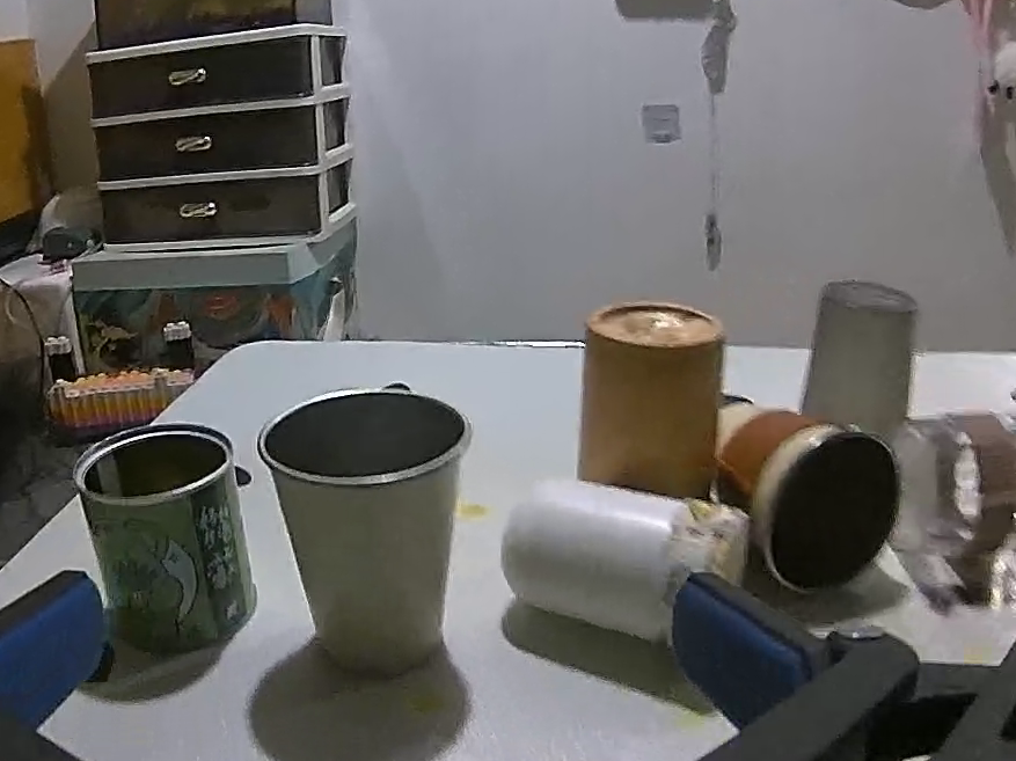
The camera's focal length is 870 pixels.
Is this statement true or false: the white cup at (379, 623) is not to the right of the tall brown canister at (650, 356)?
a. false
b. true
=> b
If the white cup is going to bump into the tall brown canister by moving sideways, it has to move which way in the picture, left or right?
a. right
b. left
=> a
